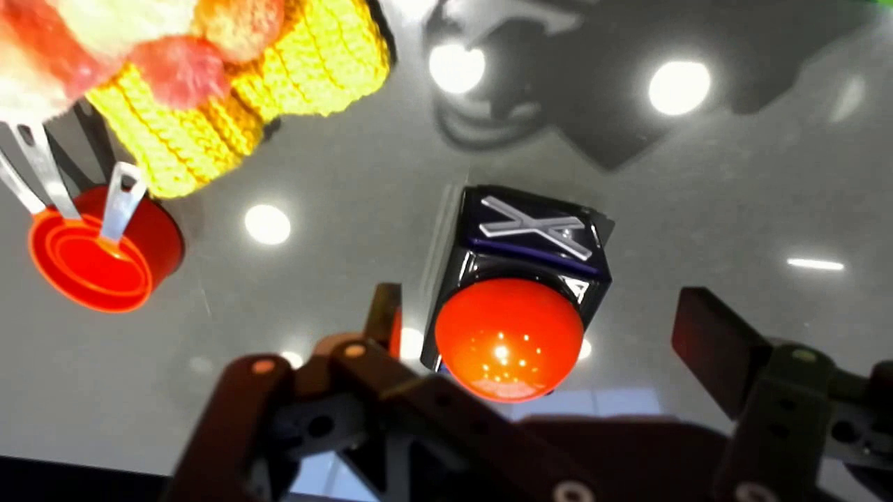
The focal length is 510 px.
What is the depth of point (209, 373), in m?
0.492
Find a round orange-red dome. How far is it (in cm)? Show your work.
Location: (510, 325)
Edges: (436, 340), (582, 340)
Span in pixels = 582 - 436 = 146 px
Actual span ≈ 8.3 cm
Distance from the camera = focal length · actual span / span in pixels = 510 · 8.3 / 146 = 29.0 cm
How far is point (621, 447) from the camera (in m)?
0.089
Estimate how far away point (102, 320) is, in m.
0.466
